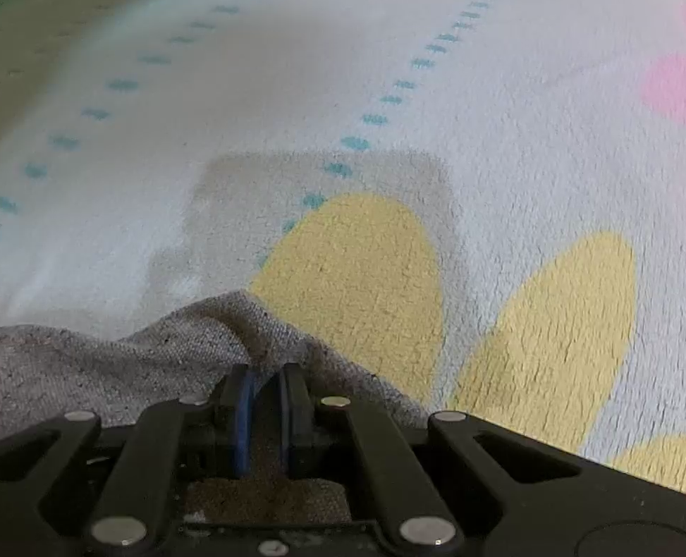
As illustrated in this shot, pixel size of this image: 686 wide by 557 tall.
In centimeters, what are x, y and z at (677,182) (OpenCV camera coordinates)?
(14.2, -3.8, 18.4)

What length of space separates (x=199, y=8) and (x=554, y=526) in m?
0.36

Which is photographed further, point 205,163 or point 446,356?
point 205,163

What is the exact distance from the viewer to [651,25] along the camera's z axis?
0.26m

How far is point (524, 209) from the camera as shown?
0.18 m

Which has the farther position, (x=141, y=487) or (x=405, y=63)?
(x=405, y=63)

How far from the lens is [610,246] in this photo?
0.17m

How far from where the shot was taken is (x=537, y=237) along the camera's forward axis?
0.18 meters

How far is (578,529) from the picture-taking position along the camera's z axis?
56 millimetres

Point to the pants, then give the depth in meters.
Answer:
(49, 368), 0.137 meters

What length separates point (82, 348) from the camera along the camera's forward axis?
0.14 metres

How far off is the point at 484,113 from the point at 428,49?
0.06 metres

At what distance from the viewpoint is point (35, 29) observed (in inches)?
13.72

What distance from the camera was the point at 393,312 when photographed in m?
0.17

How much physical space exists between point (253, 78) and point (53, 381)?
184mm

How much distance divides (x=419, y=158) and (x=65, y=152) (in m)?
0.18

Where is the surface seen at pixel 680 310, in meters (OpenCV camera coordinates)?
(0.116, 0.012, 0.152)

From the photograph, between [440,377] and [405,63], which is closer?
[440,377]
